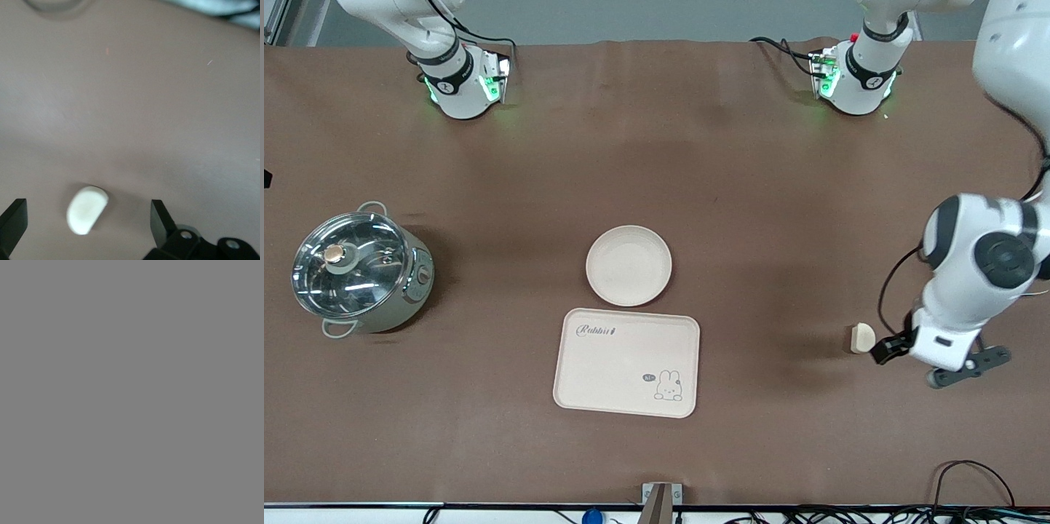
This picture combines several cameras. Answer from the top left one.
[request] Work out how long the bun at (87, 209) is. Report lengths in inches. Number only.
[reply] 2.6
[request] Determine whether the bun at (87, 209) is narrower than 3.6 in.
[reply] yes
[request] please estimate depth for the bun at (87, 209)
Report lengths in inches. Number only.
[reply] 11.0
